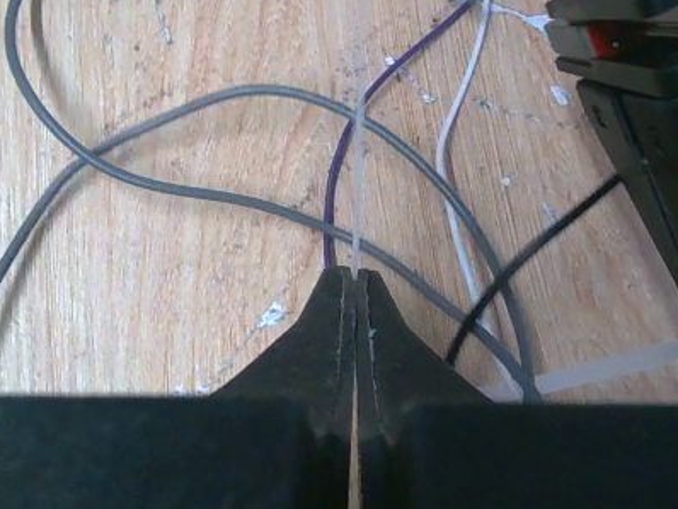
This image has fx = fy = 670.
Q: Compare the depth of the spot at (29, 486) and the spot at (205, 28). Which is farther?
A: the spot at (205, 28)
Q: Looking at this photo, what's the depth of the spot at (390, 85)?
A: 19.1 centimetres
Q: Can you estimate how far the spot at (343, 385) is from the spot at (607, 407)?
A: 5.3 centimetres
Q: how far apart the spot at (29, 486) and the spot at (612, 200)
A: 18.6 centimetres
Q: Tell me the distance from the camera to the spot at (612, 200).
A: 19.0 centimetres
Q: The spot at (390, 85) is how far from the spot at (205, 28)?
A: 5.6 centimetres
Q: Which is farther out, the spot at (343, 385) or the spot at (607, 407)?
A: the spot at (343, 385)
